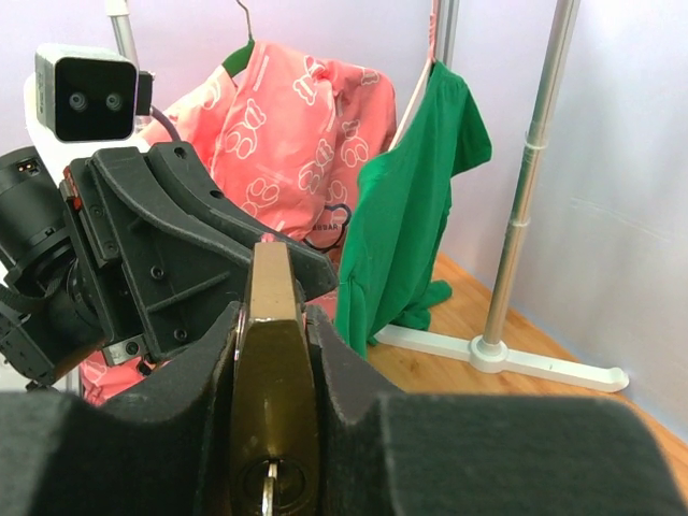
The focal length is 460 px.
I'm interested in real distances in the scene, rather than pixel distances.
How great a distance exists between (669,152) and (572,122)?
136mm

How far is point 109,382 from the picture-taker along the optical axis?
59.2 cm

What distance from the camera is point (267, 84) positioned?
1.708ft

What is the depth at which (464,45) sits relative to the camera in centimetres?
83.2

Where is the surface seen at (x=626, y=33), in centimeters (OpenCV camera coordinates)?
(33.6, -26.9, 58.6)

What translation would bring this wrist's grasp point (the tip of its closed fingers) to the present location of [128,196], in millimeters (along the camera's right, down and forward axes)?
(-70, -45, 40)

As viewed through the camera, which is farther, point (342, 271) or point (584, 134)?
point (584, 134)

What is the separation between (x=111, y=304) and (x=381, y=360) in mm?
574

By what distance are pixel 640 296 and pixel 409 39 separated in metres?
0.544

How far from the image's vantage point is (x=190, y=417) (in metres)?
0.070

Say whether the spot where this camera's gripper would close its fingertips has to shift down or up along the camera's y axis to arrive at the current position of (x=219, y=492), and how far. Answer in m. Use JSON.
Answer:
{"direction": "down", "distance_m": 0.032}

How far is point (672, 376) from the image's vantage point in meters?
0.636

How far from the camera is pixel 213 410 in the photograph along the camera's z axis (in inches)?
3.43

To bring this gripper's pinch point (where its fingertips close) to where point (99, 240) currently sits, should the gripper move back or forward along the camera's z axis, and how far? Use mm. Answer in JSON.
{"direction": "forward", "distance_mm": 46}

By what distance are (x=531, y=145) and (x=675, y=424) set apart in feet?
1.390

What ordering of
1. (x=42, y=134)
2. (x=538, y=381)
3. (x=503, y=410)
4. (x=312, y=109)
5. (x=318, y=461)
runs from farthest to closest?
(x=538, y=381), (x=312, y=109), (x=42, y=134), (x=318, y=461), (x=503, y=410)

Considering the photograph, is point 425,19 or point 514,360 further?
point 425,19

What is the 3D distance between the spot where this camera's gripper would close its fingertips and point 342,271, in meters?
0.256

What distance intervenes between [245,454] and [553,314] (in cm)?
78.8

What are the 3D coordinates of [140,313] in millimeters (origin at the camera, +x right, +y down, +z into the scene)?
(-89, 24, 195)

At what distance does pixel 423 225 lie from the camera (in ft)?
1.980

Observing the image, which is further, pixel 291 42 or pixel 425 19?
pixel 425 19

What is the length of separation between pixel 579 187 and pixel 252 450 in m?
0.711

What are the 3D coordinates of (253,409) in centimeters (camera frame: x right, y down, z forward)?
(-1.8, 2.9, 8.9)

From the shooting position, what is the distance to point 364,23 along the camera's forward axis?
0.773 metres

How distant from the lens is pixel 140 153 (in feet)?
0.682

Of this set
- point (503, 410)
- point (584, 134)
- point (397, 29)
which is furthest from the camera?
point (397, 29)
